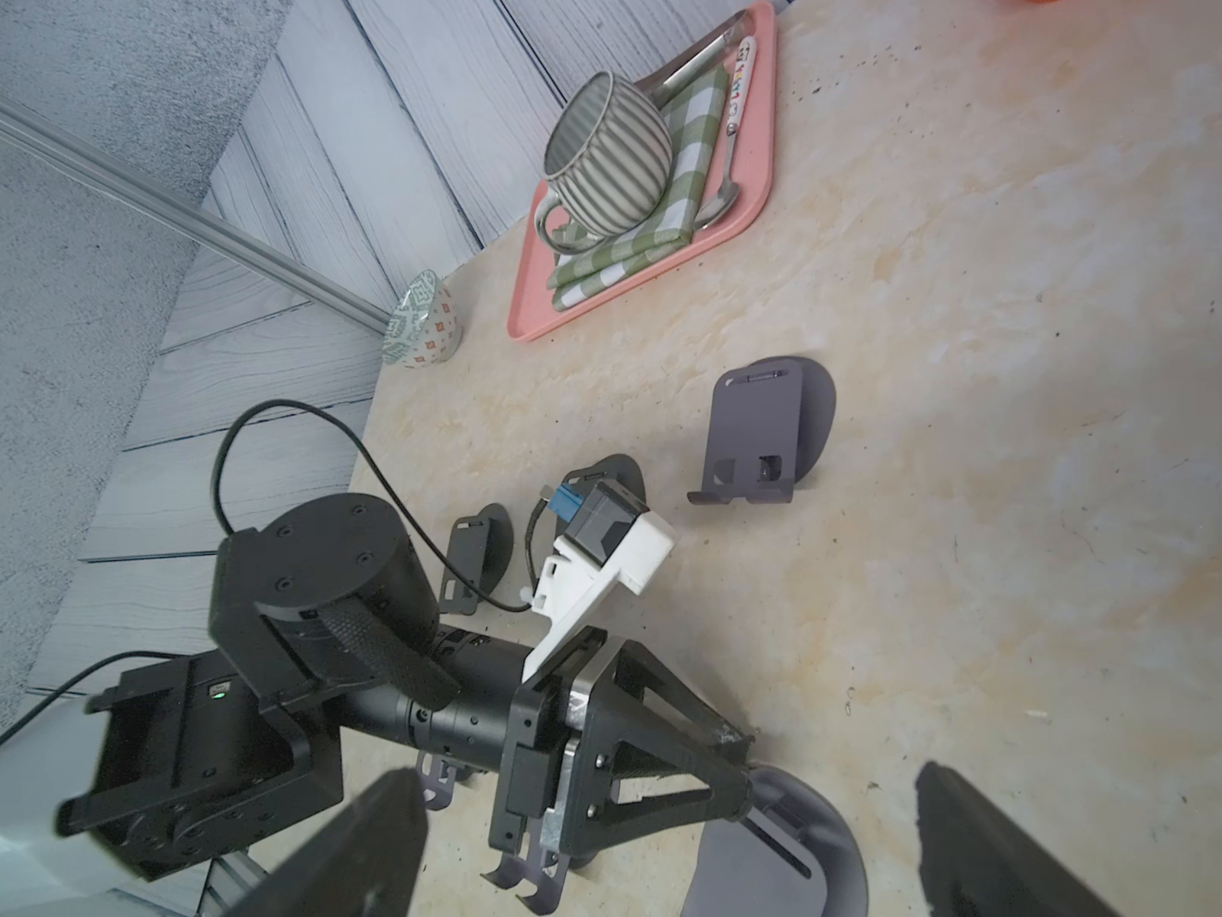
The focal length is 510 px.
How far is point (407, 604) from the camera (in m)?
0.211
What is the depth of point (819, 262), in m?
0.320
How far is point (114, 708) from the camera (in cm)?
19.8
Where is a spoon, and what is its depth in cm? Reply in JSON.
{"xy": [724, 199], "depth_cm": 37.8}
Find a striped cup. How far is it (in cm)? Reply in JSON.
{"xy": [607, 154], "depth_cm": 37.9}
